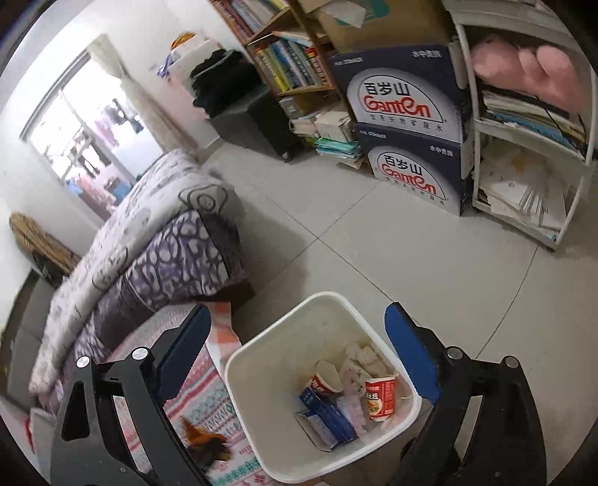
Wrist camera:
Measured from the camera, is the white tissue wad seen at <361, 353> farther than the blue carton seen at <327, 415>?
yes
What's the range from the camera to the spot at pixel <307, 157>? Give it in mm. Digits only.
1154
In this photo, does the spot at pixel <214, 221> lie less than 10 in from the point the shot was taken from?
no
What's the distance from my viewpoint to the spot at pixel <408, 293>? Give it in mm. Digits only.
520
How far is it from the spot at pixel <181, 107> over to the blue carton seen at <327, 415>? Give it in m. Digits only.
2.593
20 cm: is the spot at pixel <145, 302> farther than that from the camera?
yes
